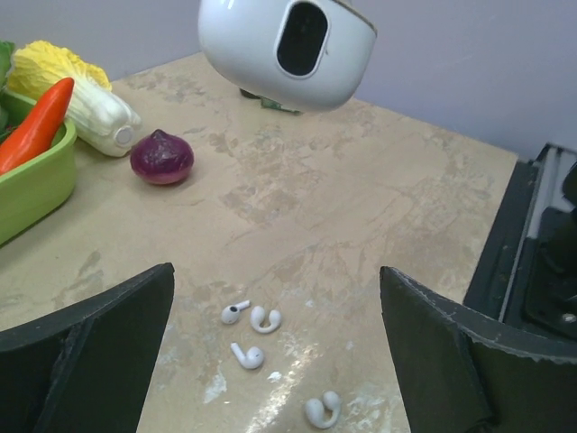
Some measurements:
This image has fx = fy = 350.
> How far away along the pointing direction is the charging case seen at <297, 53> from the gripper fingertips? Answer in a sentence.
Measured along the approach axis, the fingertips are short of the charging case seen at <297, 53> by 2.1 centimeters.
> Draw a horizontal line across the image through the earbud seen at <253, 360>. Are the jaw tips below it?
No.
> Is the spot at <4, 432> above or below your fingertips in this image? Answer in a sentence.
In the image, the spot at <4, 432> is below the fingertips.
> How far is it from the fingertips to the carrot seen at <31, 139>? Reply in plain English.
Distance from the fingertips to the carrot seen at <31, 139>: 36.2 centimeters.
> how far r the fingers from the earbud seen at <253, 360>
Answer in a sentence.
The earbud seen at <253, 360> sits 16.1 centimeters from the gripper's fingertips.
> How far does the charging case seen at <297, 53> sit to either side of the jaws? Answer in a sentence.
The lateral move that lines the hand up with the charging case seen at <297, 53> is 0.9 centimeters to the right.
